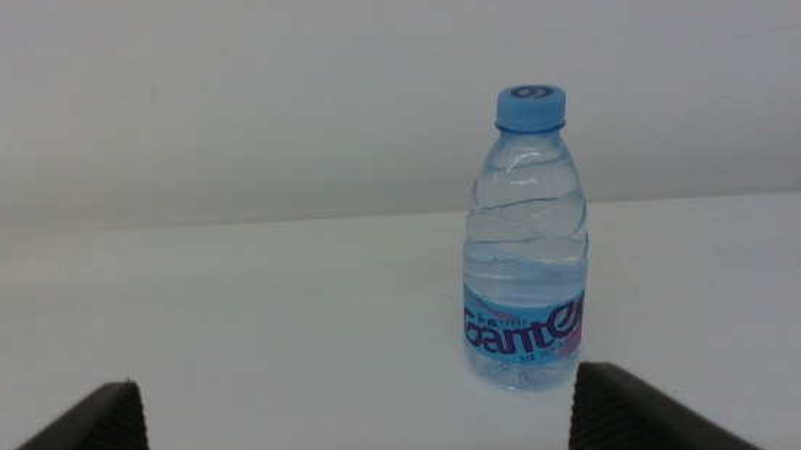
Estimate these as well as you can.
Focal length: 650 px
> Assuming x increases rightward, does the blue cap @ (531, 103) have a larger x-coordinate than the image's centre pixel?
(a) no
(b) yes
(b) yes
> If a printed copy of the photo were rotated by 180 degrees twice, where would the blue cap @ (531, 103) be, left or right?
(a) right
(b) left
(a) right
